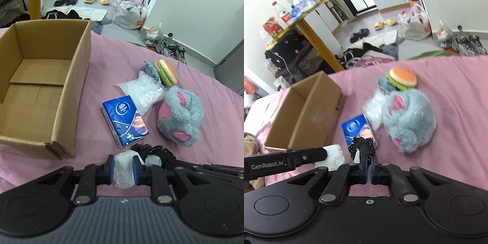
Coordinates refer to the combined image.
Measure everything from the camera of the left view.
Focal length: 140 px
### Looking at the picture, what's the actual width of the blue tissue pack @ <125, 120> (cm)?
5.0

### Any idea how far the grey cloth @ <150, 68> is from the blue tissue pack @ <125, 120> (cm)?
11.6

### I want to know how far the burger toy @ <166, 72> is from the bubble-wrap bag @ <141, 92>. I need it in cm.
7.0

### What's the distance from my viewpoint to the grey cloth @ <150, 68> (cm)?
23.7

